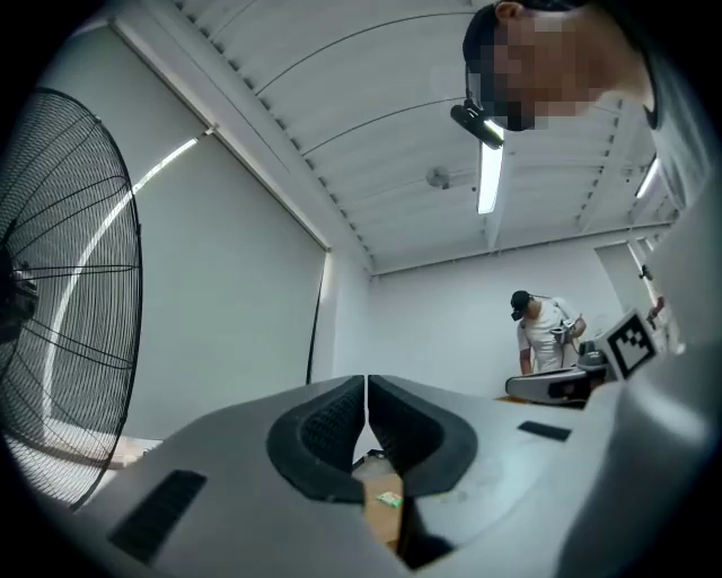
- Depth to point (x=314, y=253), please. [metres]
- The camera is 1.913 metres from point (x=314, y=253).
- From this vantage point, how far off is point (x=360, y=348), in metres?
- 2.037 metres from the camera.
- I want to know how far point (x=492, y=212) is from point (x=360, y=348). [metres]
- Approximately 2.397 metres.
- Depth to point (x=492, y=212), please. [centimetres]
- It's roughly 172.3 centimetres from the lens.
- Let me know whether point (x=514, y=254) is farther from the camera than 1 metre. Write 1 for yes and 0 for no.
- 1
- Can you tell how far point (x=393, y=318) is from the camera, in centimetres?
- Around 249.2 centimetres.
